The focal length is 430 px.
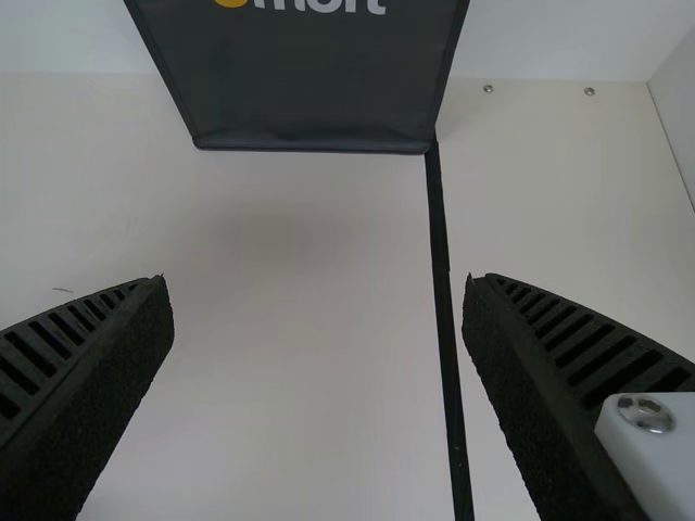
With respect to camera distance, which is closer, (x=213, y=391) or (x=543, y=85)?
(x=213, y=391)

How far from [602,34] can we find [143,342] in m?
0.640

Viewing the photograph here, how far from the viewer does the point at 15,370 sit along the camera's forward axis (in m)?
0.075

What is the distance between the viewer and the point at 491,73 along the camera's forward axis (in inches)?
23.03

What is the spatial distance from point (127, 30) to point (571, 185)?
1.918 ft

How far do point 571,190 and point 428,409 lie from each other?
0.319 metres

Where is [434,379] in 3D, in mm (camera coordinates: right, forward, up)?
(85, 420, -118)

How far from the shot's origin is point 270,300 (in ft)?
1.483

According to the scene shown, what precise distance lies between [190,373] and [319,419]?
135 mm

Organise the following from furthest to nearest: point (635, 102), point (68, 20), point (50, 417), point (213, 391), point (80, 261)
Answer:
point (635, 102), point (68, 20), point (80, 261), point (213, 391), point (50, 417)

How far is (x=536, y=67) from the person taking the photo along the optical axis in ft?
1.884

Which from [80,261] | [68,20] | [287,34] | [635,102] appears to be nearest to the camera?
[287,34]

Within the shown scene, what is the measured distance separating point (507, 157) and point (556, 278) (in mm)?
165

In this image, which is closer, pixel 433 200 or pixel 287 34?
pixel 287 34

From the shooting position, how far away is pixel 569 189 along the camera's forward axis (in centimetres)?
51.6

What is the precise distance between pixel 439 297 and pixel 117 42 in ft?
1.694

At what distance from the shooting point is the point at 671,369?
72 millimetres

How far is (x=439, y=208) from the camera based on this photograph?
1.646ft

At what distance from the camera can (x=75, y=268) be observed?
1.520ft

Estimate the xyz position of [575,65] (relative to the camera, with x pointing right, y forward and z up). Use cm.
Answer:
(30.6, 56.9, 26.2)

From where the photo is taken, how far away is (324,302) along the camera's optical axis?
0.452 metres

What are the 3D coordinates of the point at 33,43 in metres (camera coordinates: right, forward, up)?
(-0.407, 0.545, 0.279)

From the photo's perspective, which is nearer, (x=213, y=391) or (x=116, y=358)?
(x=116, y=358)
